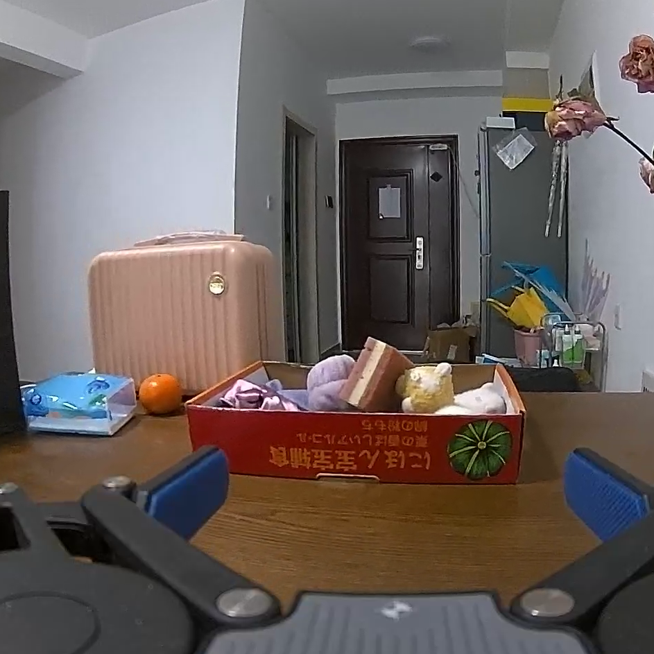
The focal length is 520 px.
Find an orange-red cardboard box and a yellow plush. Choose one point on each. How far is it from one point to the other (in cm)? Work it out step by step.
Orange-red cardboard box: at (398, 447), depth ~ 45.9 cm
Yellow plush: at (425, 388), depth ~ 50.2 cm
Difference in the image plane ~ 5.6 cm
Depth difference = 50.2 - 45.9 = 4.3 cm
Total distance = sqrt(difference in the image plane**2 + depth difference**2) = sqrt(5.6**2 + 4.3**2) = 7.1 cm
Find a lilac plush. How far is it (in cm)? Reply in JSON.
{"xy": [325, 379], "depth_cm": 52.7}
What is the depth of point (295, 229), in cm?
411.1
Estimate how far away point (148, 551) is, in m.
0.06
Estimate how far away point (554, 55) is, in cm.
313.8
